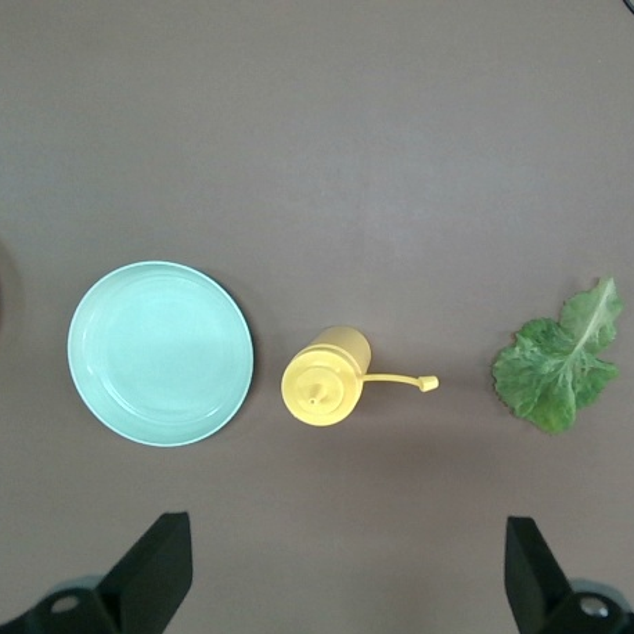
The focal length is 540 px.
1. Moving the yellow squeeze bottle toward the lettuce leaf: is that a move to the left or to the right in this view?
Right
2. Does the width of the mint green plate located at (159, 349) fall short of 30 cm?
Yes
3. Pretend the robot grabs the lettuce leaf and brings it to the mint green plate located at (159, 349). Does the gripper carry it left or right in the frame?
Left
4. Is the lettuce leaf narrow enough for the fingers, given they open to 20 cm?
Yes
